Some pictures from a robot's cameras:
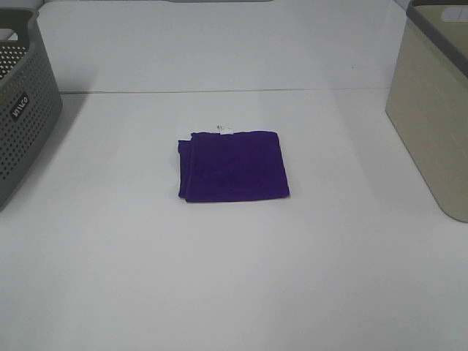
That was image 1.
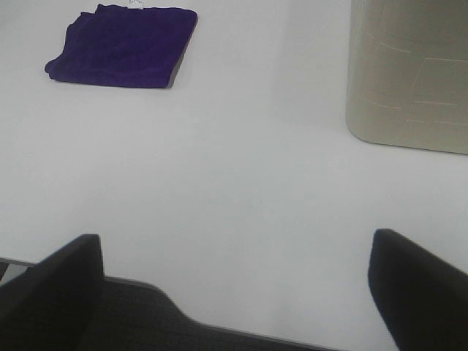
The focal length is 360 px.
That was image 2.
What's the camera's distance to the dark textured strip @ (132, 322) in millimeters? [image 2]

325

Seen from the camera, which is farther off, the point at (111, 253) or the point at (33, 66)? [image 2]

point at (33, 66)

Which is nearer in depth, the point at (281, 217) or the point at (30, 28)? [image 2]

point at (281, 217)

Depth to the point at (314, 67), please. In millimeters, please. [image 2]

486

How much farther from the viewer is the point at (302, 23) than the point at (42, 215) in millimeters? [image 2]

149

